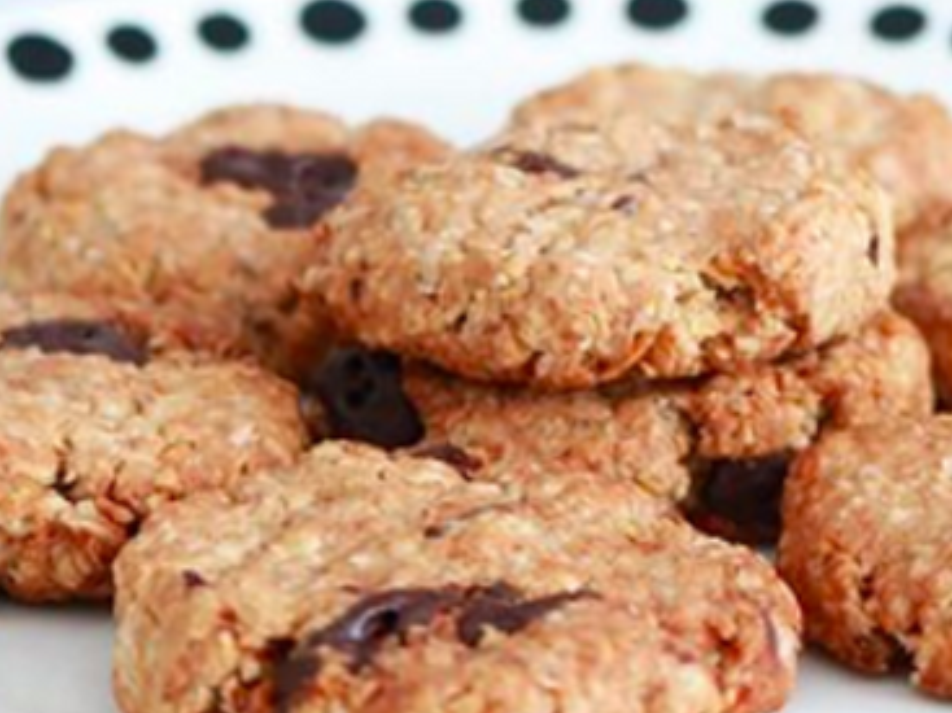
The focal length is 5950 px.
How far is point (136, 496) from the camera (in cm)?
53.2
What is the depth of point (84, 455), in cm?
53.4
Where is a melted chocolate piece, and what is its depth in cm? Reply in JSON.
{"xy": [408, 620], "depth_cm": 50.0}
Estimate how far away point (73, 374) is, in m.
0.55
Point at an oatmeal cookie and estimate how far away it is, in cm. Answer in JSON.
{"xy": [447, 639], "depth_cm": 49.7}
